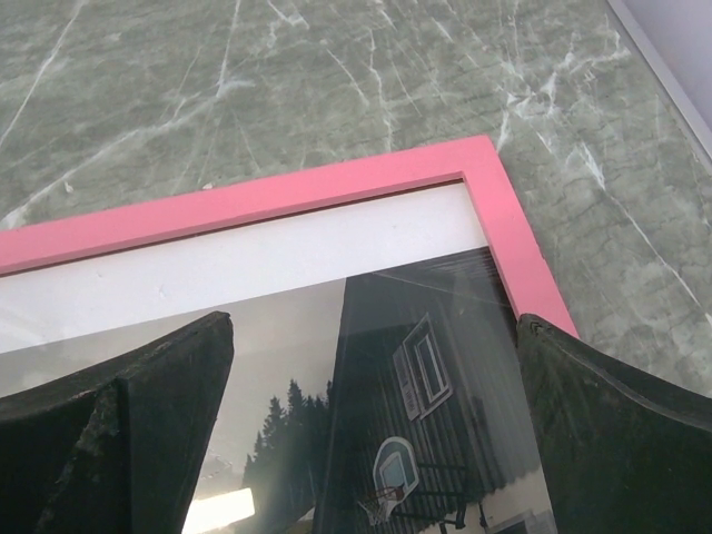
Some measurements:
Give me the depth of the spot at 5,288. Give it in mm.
244 mm

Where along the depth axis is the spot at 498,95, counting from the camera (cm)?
28.1 cm

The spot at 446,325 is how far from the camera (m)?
0.218 m

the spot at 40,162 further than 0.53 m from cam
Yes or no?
no

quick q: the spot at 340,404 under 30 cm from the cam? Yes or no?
yes

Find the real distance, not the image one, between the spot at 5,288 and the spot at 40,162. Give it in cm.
8.0 cm

